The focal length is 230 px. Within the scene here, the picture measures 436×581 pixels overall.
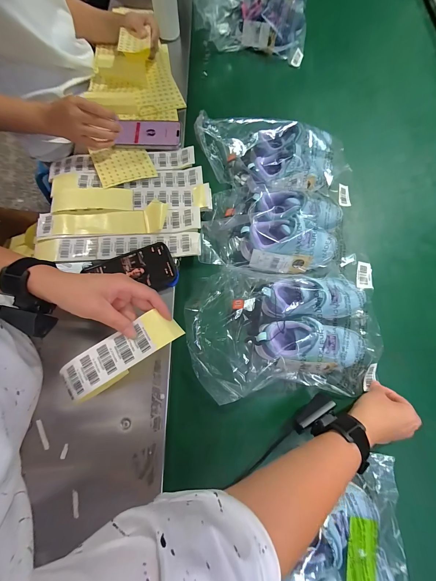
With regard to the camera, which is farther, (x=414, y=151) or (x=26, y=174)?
(x=26, y=174)

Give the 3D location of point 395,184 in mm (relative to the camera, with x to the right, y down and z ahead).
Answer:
(439, -261, 579)

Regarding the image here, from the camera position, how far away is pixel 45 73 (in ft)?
1.62

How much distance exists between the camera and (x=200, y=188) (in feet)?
1.62

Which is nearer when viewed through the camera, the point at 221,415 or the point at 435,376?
the point at 221,415

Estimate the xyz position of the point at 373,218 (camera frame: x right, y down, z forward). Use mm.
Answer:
(345, -161, 522)

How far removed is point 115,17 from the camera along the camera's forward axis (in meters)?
0.56

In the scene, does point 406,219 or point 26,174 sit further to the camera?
point 26,174

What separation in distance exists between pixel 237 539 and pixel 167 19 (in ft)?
3.90

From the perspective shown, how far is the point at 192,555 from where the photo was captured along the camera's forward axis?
175mm

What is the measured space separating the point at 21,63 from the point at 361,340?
0.83 m

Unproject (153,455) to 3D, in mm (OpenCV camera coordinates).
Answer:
(-100, 255, 363)

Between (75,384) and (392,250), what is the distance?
24.43 inches

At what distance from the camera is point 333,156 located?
0.50 meters

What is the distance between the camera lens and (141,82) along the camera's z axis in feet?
1.90

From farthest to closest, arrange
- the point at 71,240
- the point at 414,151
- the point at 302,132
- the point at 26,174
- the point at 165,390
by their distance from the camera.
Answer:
the point at 26,174 > the point at 414,151 > the point at 302,132 > the point at 71,240 > the point at 165,390

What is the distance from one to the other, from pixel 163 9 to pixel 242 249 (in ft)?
2.66

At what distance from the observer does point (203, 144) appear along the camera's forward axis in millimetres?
441

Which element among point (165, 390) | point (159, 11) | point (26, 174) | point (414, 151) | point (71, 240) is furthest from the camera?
point (26, 174)

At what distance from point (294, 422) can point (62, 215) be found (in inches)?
22.16

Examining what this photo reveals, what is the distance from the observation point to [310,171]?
484 millimetres

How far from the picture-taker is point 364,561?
1.018 ft

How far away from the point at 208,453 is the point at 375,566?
255mm
